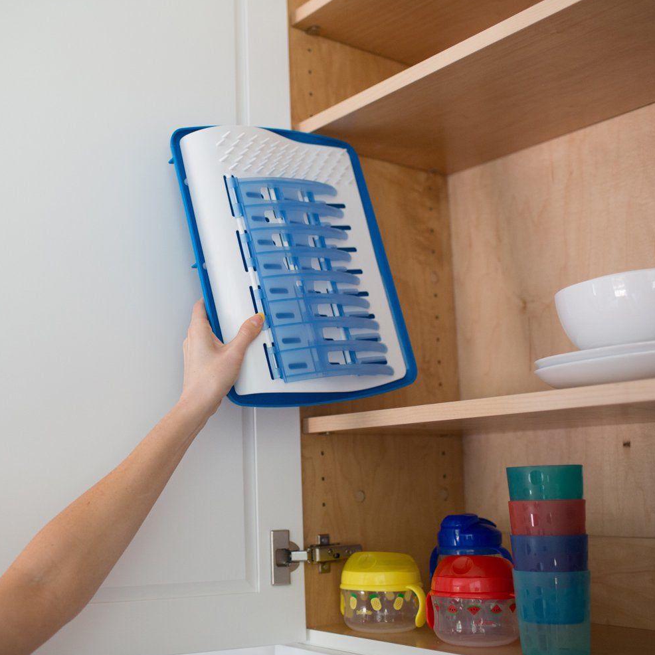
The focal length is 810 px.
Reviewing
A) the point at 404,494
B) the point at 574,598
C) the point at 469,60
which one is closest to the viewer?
the point at 574,598

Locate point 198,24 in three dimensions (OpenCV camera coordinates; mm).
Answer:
(-196, -459, 1232)

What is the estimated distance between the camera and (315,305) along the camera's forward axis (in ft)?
3.64

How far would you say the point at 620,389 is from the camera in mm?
821

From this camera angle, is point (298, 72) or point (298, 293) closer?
point (298, 293)

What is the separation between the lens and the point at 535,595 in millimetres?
896

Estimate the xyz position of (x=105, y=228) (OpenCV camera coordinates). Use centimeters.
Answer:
(-30, -13, 109)

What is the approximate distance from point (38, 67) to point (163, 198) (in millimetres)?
232

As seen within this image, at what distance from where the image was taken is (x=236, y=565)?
1125 mm

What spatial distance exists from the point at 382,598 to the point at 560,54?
2.54ft

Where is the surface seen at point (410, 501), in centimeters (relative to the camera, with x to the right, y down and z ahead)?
(14, 28, 133)

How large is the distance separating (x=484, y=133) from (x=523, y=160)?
0.11 metres

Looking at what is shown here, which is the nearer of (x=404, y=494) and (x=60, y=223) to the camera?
(x=60, y=223)

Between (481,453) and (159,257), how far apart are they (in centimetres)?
64

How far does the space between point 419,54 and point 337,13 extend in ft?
0.73

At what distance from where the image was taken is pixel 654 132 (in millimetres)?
1180

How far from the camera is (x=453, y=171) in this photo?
4.83 feet

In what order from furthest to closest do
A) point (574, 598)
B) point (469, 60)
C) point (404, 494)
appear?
1. point (404, 494)
2. point (469, 60)
3. point (574, 598)

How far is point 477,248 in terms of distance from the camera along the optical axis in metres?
1.43

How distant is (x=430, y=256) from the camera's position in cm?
144

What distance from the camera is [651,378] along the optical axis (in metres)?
0.80

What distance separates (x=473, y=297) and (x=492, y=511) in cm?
37

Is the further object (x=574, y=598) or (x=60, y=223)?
(x=60, y=223)
